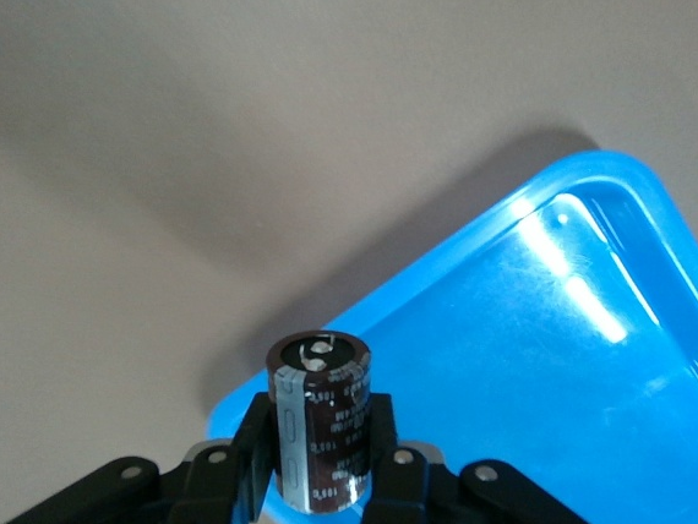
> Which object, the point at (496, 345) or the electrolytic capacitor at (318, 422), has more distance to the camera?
The point at (496, 345), by depth.
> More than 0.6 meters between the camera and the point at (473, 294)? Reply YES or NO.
NO
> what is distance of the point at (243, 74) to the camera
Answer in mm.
It's 223 millimeters away.
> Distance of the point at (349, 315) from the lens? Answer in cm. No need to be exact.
The camera is 23 centimeters from the point at (349, 315).
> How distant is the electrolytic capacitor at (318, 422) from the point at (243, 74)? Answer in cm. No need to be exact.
Approximately 17 centimeters.
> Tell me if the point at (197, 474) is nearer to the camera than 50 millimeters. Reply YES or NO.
NO
